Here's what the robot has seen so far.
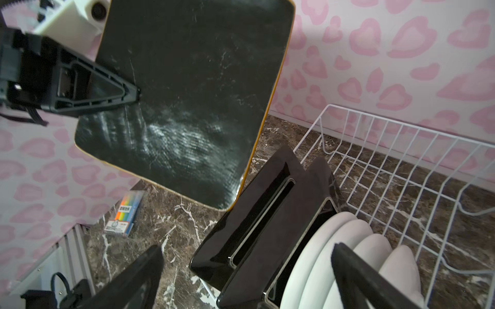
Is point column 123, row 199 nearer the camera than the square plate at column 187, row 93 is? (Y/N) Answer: N
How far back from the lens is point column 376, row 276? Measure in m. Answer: 0.066 m
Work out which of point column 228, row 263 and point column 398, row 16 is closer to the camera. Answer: point column 228, row 263
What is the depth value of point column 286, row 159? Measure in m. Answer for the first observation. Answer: 0.266 m
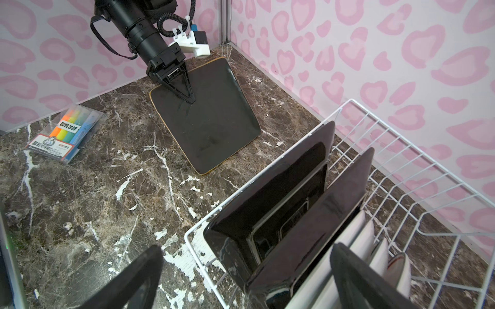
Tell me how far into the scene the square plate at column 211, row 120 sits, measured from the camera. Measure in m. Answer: 0.419 m
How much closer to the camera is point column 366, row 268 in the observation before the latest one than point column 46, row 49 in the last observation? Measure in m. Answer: 0.340 m
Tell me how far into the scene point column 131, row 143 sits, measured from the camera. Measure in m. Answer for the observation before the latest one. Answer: 0.195 m
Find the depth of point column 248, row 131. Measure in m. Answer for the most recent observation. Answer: 0.460 m
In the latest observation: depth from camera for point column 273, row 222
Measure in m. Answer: 0.198 m
